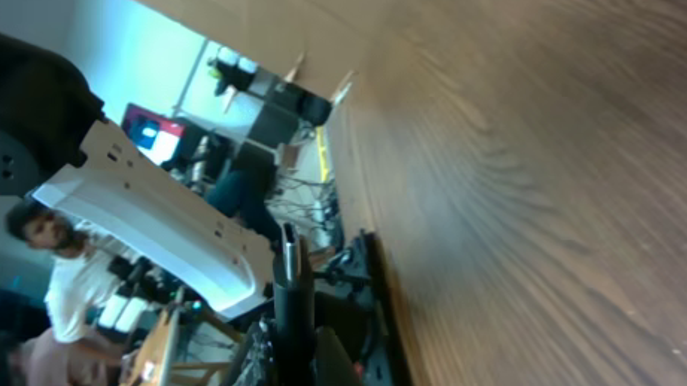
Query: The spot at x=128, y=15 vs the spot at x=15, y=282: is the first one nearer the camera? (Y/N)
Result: Y
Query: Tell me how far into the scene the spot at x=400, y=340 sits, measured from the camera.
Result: 48.9cm
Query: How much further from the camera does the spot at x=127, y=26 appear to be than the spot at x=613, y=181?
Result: 291.7cm
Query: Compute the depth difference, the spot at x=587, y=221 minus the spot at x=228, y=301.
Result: -5.5cm
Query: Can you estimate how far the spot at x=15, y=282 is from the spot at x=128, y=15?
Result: 259.6cm
